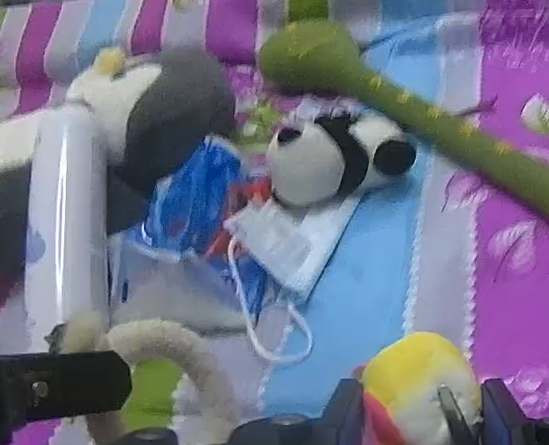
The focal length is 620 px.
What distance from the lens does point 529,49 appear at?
1.776 feet

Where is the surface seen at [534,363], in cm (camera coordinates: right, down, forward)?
(13.8, 7.6, 30.5)

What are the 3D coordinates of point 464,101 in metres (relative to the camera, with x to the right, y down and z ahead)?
(0.160, -0.105, 0.505)

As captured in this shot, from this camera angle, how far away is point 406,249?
399mm

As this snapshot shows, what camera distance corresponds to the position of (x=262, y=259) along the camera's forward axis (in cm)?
38.9

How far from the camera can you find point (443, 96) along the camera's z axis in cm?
52.2

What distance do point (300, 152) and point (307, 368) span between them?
160 millimetres

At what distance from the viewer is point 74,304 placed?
38.0 centimetres

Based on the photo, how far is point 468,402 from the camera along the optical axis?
0.134 metres

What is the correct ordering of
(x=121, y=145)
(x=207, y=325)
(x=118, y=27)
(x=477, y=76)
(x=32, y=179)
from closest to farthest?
(x=207, y=325)
(x=32, y=179)
(x=121, y=145)
(x=477, y=76)
(x=118, y=27)

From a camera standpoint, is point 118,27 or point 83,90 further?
point 118,27

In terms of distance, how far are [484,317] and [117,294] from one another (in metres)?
0.236

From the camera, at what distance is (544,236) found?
0.377 metres

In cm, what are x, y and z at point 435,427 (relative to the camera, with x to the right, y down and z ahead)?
(3.6, 4.7, 13.3)

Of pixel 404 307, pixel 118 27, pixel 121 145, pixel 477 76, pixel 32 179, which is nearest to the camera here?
pixel 404 307

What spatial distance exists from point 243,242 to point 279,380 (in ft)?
0.300

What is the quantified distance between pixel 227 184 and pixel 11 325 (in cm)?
20.8

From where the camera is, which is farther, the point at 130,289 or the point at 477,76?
the point at 477,76

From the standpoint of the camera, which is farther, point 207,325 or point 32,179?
point 32,179

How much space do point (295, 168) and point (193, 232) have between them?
3.61 inches

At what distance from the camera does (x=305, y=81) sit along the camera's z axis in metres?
0.590

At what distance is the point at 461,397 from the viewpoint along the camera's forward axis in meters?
0.136

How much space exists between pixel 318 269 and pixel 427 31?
1.031ft
